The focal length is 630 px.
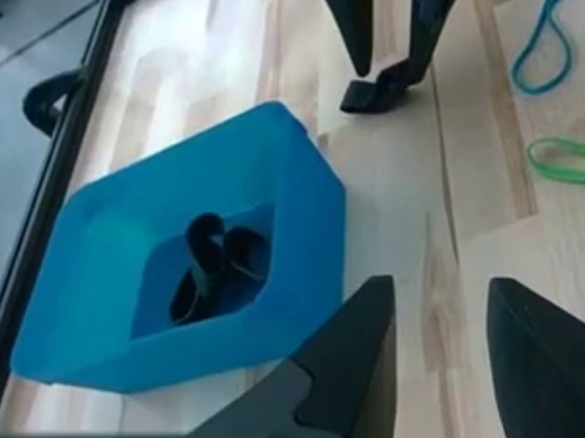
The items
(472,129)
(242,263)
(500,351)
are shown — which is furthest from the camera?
(242,263)

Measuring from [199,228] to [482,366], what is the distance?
0.197 m

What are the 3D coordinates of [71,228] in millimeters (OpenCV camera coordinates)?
(-139, 6, 429)

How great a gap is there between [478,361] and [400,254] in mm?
75

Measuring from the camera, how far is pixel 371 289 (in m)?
0.100

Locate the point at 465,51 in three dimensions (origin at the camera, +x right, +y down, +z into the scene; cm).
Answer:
(10.5, -10.2, 37.0)

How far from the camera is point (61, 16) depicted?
11.428 feet

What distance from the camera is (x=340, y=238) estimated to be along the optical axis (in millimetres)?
352

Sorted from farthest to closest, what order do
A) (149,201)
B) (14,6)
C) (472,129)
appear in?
(14,6) > (149,201) > (472,129)

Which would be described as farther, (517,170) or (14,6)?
(14,6)

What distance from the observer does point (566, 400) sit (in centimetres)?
6.9

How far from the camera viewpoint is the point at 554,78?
31.8cm

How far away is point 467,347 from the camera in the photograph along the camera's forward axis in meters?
0.279

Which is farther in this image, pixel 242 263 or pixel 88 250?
pixel 88 250

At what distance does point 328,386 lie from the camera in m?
0.068

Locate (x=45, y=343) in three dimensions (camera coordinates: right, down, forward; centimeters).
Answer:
(-13.9, 7.1, 38.8)

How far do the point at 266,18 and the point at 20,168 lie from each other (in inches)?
100.80

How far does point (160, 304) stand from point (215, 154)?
0.114 m

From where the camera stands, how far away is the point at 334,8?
355 mm

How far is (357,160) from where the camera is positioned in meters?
0.382

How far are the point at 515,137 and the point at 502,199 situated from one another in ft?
0.123

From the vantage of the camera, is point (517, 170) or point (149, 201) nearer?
point (517, 170)

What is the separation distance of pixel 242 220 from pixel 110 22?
402mm
